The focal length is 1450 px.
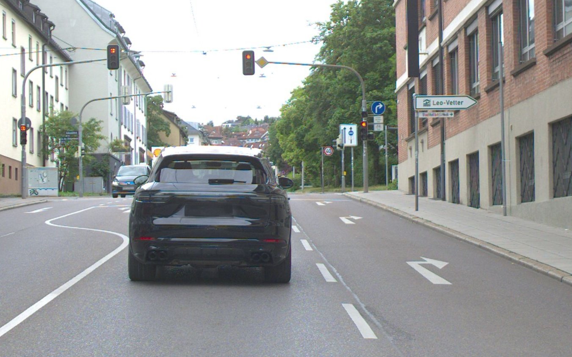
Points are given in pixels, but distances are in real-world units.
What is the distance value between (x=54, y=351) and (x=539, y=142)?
23.7m

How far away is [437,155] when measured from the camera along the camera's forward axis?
52.8m

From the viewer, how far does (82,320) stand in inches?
537

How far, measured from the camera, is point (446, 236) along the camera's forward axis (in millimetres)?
30404

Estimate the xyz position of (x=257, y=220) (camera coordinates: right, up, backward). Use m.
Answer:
(-0.33, -0.47, -16.55)

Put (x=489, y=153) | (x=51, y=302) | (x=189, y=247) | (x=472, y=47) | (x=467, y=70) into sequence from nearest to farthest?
(x=51, y=302)
(x=189, y=247)
(x=489, y=153)
(x=472, y=47)
(x=467, y=70)

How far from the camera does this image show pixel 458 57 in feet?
153

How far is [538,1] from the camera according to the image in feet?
114

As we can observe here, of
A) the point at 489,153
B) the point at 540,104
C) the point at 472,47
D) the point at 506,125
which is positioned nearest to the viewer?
the point at 540,104

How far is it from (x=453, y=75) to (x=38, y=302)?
32923 mm

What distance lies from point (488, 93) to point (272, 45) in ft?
67.0

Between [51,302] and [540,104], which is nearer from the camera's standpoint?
[51,302]

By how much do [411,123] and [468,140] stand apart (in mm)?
23358

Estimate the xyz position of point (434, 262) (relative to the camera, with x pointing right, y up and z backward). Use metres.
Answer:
(2.28, -1.28, -22.40)

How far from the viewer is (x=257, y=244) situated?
654 inches

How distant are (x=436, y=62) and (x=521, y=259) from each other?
29.7 metres

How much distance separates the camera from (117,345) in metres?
11.9

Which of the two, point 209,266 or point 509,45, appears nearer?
point 209,266

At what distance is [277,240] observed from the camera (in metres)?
16.6

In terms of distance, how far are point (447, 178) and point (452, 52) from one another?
5.07 meters

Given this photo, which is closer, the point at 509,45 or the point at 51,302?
the point at 51,302

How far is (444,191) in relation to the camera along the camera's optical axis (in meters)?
50.3

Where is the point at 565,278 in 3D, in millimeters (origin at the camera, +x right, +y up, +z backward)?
(3789, -1344, -19755)
